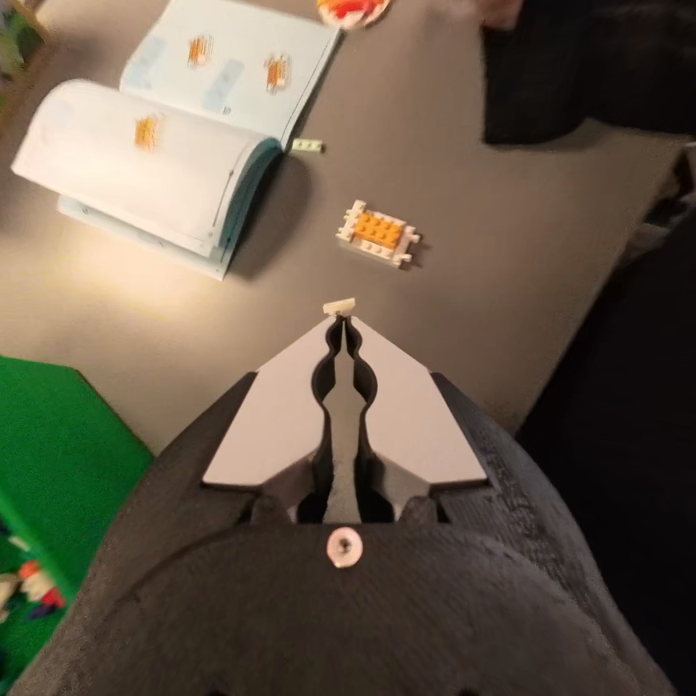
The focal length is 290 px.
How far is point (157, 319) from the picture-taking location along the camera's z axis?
236mm

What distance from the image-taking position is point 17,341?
0.24 m

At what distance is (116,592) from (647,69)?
0.37 m

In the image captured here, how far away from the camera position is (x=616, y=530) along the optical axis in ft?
0.55

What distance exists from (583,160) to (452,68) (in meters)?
0.13

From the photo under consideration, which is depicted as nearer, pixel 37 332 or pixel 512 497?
pixel 512 497

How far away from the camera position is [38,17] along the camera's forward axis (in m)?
0.29

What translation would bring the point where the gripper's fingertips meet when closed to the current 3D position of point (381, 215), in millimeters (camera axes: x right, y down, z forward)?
(25, -86, 71)

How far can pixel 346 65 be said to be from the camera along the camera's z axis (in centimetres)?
25.4

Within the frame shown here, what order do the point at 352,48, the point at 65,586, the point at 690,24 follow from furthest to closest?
1. the point at 352,48
2. the point at 690,24
3. the point at 65,586

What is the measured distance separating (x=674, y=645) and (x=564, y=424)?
10.9cm

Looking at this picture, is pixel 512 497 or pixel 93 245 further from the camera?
pixel 93 245

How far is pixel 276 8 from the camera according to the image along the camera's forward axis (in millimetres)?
267

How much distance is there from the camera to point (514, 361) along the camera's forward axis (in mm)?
209

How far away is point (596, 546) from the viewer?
17.2 cm

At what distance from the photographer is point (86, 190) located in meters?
0.22

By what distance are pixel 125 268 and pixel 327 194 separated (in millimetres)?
179

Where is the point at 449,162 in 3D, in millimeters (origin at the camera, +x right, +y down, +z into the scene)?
(81, -148, 234)

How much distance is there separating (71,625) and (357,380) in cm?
8.7

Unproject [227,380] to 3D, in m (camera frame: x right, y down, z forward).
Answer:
(-0.093, 0.025, 0.225)

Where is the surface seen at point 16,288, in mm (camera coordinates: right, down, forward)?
(-285, -51, 251)

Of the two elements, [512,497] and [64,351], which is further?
[64,351]

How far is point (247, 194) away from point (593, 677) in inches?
10.90

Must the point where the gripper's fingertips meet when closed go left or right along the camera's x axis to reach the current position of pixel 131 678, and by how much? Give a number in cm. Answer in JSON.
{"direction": "left", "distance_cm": 2.8}

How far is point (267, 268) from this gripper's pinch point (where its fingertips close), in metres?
0.12

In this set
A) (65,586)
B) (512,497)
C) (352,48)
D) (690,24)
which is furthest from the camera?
(352,48)

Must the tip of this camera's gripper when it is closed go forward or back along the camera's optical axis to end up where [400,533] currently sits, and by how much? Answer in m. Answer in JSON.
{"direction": "back", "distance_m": 0.100}
